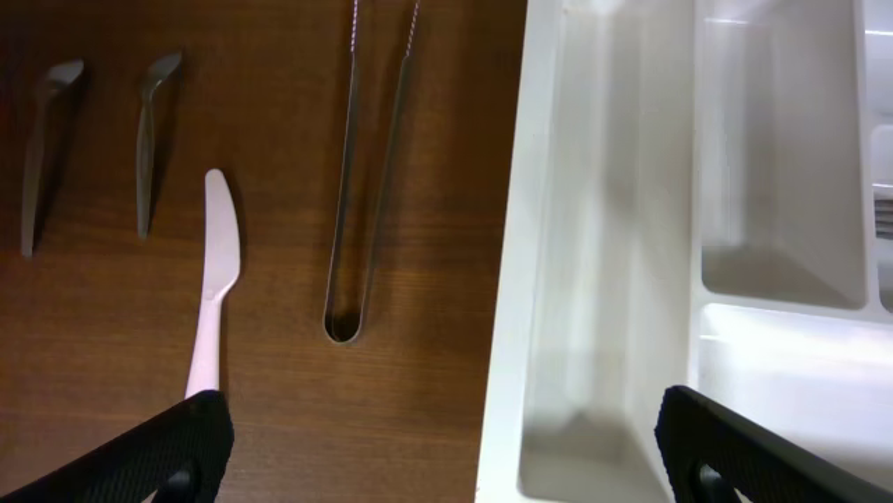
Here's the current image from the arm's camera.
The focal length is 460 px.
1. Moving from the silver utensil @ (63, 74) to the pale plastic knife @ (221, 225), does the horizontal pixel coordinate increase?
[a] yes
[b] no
a
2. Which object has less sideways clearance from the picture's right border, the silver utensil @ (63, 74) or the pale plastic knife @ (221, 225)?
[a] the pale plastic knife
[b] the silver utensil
a
